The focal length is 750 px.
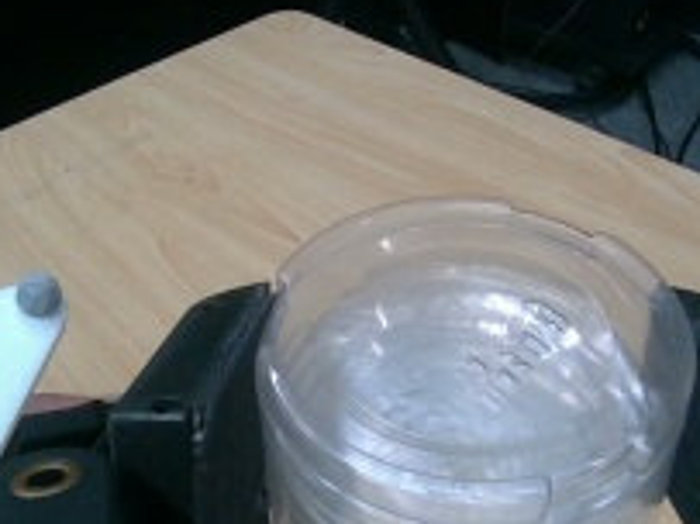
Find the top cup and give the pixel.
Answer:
[467,363]

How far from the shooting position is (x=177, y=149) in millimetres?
479

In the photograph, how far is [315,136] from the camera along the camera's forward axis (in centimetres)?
48.2

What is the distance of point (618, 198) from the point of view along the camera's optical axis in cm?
41.7

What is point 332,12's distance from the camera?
1.511 m

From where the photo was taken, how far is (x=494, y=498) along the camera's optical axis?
7.2 centimetres

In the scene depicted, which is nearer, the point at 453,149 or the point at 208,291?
the point at 208,291

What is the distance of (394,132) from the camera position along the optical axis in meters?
0.481

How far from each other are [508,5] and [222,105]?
118.9 centimetres

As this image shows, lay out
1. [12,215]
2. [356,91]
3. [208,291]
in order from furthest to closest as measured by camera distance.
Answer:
1. [356,91]
2. [12,215]
3. [208,291]

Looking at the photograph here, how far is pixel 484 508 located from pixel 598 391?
0.067 feet

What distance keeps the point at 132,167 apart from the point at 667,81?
1558 mm

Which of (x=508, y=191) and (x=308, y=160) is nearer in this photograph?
(x=508, y=191)

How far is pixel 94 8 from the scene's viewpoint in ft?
3.386

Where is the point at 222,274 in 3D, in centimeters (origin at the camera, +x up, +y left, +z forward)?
(-0.7, 6.4, 38.6)

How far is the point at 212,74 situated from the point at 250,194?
0.508 ft

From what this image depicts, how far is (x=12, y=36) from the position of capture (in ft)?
3.108

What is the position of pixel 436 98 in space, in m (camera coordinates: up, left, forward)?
(0.110, -0.059, 0.510)
